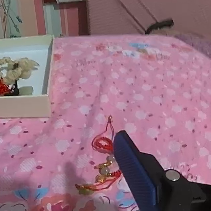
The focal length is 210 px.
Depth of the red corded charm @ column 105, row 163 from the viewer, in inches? 7.9 in.
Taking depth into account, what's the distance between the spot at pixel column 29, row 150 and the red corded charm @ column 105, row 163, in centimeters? 7.9 cm.
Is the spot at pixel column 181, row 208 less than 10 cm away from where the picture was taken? Yes.
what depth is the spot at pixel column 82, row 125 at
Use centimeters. 24.4 cm.
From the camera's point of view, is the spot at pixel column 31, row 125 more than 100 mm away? Yes.
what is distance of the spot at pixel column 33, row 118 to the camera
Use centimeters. 25.0 cm.
